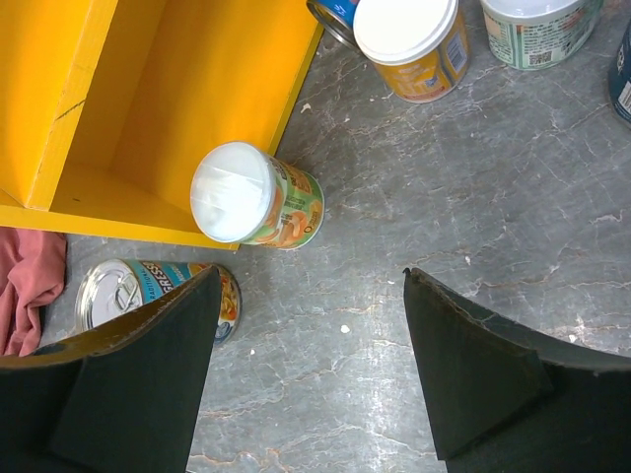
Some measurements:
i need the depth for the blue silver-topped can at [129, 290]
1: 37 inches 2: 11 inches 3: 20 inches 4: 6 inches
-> 2
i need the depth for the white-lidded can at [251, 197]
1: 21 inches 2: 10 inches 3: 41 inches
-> 2
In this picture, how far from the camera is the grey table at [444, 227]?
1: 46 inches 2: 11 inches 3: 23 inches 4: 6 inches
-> 2
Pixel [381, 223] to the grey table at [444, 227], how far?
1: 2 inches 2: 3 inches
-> 1
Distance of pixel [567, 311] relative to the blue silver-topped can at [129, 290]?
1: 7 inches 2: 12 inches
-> 2
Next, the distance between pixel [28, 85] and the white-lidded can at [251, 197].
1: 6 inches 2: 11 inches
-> 1
